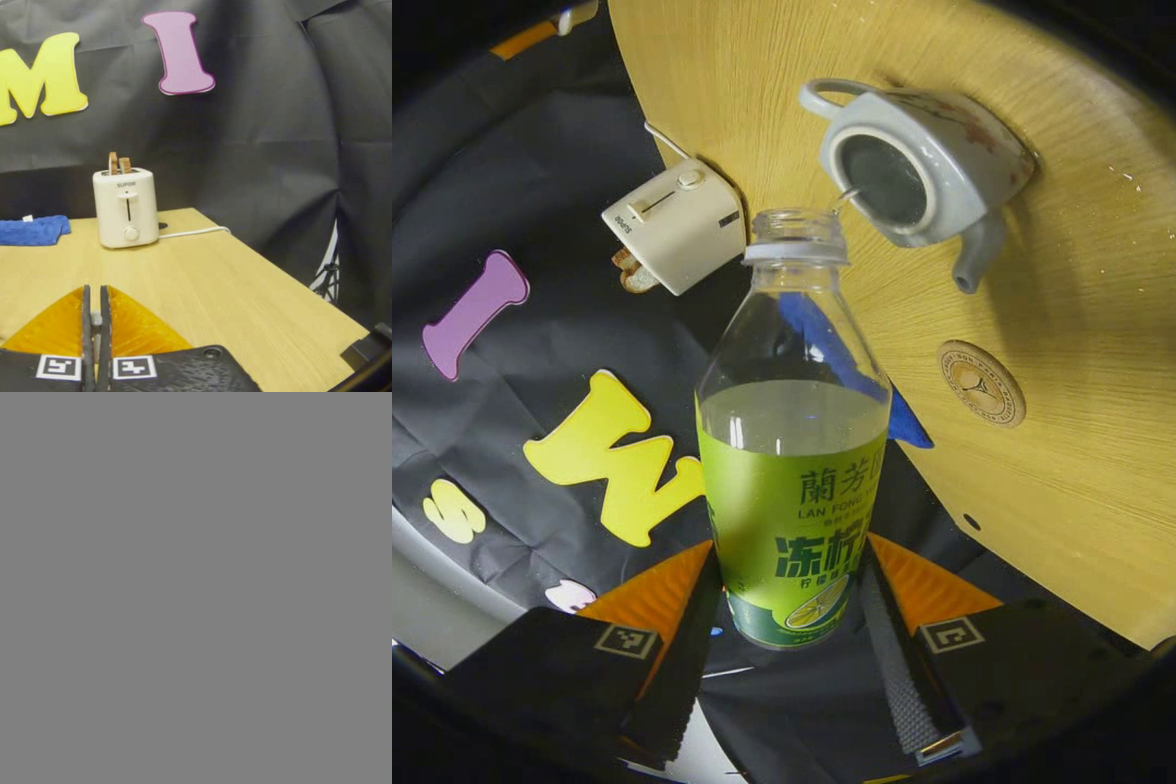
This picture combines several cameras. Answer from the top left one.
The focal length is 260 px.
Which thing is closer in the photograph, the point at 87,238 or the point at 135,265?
the point at 135,265

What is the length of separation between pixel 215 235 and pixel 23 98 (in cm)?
71.1

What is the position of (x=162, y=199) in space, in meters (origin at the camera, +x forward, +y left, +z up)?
(0.735, 0.098, -0.012)

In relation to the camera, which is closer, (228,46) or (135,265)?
(135,265)

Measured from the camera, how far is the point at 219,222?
2.469 ft

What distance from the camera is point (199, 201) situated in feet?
2.466

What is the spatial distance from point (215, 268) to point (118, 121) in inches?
19.66

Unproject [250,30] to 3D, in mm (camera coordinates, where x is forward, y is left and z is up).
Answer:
(607, -227, 542)

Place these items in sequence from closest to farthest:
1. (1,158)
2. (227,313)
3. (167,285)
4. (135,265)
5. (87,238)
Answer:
1. (227,313)
2. (167,285)
3. (135,265)
4. (87,238)
5. (1,158)

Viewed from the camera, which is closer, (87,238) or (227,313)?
(227,313)

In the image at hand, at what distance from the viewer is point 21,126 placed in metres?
0.595

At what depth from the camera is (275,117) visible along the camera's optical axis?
661 millimetres

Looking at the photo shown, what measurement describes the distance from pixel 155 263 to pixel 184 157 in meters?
0.380

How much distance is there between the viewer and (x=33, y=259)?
0.396 metres

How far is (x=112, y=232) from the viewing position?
470mm

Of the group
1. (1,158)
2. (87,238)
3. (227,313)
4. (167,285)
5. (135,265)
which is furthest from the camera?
(1,158)

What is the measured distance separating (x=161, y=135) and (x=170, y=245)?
13.67 inches

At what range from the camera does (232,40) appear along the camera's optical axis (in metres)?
0.611

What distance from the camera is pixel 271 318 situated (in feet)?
0.814

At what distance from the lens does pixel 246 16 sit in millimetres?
598

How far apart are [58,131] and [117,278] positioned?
52.5 centimetres

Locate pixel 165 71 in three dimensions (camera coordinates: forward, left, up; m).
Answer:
(0.606, 0.057, 0.379)

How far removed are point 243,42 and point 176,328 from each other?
2.552 ft
